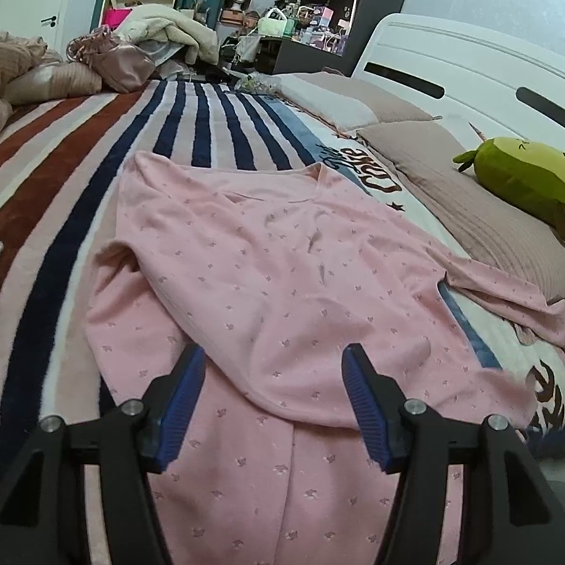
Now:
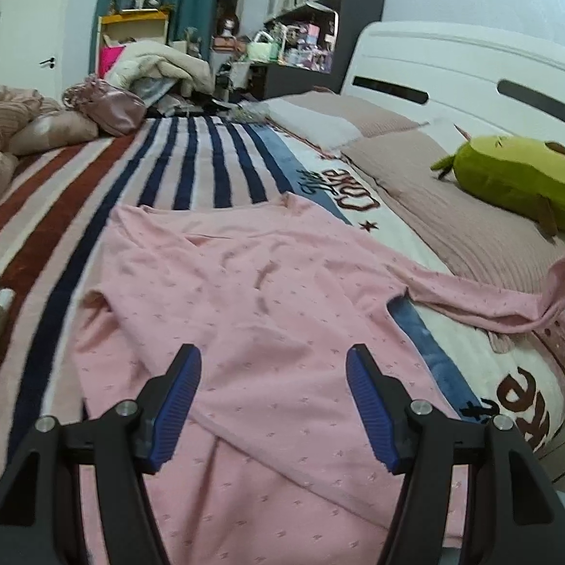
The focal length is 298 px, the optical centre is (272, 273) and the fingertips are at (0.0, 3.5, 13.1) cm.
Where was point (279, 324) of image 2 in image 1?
[339, 298]
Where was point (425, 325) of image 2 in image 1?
[462, 312]
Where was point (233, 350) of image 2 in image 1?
[299, 325]
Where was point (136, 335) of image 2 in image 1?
[177, 301]
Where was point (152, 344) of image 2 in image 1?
[200, 314]
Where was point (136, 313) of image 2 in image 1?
[173, 273]
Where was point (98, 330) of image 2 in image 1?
[119, 295]
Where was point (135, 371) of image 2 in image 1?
[177, 351]
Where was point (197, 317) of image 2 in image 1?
[249, 284]
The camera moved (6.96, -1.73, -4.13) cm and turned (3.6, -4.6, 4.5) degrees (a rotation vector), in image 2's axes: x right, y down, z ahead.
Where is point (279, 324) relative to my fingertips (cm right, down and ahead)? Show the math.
In image 1: (339, 298)
Lens distortion: small
With the camera's turn undone = (339, 298) rotated by (-3.6, 4.6, -4.5) degrees = (368, 311)
Parallax in x = 368 - 279 = 89 px
Pixels from centre = 368 - 272 = 96 px
Depth = (focal length × move right - pixels from centre × move ahead) / parallax = (298 × 6.96 - 96 × (-4.13)) / 89 = (2074.08 - (-396.48)) / 89 = 2470.56 / 89 = 27.8 cm
Right of the camera = (x - centre x) × depth / focal length = (279 - 272) × 27.8 / 298 = 0.7 cm
Down from the camera = (y - centre y) × depth / focal length = (324 - 273) × 27.8 / 298 = 4.8 cm
From the fingertips = (right, down, depth) - fingertips = (0.7, 4.8, 27.8) - (0.0, 3.5, 13.1) = (0.7, 1.3, 14.7) cm
Between the fingers? no
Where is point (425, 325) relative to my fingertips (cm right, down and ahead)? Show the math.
In image 1: (462, 312)
Lens distortion: too large to triangulate
Estimated depth ≈ 32.0 cm
Right of the camera ≈ 18.2 cm
Down from the camera ≈ 6.2 cm
From the fingertips = (right, down, depth) - fingertips = (18.2, 6.2, 32.0) - (0.0, 3.5, 13.1) = (18.2, 2.7, 18.9) cm
Between the fingers? no
